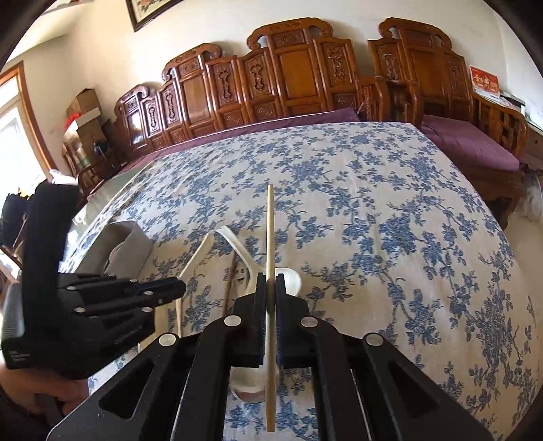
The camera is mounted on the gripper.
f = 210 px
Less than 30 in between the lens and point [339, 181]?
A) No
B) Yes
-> B)
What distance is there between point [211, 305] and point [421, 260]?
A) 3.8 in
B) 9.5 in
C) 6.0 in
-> B)
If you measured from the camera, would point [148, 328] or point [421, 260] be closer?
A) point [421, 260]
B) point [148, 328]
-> B)
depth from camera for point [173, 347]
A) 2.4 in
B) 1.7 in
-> A)
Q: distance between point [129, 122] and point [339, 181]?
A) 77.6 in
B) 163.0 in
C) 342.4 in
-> A)
